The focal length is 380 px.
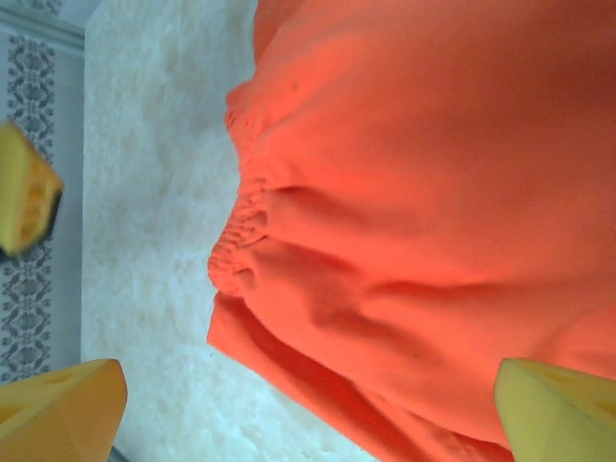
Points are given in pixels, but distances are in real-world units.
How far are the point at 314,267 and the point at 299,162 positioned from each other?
0.059 m

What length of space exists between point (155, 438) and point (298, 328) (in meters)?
0.346

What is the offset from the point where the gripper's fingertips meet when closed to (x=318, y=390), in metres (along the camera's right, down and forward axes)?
(0.005, 0.058, 0.135)

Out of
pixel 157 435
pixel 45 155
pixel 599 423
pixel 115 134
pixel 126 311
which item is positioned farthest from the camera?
pixel 45 155

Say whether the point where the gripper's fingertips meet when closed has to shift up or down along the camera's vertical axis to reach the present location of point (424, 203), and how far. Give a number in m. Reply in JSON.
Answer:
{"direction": "up", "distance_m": 0.049}

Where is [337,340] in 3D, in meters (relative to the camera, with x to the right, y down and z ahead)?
(0.015, 0.054, 0.195)

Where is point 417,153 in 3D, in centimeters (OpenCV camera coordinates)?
(4.7, -3.5, 16.3)

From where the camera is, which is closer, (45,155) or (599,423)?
(599,423)

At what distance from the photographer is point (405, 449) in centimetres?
19.4

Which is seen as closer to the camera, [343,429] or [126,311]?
[343,429]

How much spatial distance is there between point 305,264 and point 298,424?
13.6 centimetres

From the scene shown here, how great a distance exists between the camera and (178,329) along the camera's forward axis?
410 mm

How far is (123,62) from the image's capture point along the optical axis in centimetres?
54.8

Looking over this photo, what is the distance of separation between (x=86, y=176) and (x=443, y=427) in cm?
69.9

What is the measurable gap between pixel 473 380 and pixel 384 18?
0.525 feet

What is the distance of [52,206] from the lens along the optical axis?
0.627ft

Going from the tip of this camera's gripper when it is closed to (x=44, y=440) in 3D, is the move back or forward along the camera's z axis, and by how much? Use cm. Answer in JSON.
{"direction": "back", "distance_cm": 2.6}

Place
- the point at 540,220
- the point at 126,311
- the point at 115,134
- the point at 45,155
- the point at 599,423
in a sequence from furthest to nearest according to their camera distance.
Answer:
the point at 45,155
the point at 115,134
the point at 126,311
the point at 540,220
the point at 599,423

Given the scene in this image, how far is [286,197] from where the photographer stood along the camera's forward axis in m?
0.227

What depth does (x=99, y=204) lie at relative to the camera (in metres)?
0.607

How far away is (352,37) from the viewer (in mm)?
175

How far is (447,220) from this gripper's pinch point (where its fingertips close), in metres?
0.096

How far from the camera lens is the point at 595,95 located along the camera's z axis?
0.120 metres

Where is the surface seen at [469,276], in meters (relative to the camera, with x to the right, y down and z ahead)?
(0.067, 0.017, 0.156)

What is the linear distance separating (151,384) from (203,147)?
290 mm

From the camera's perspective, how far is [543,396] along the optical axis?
77 millimetres
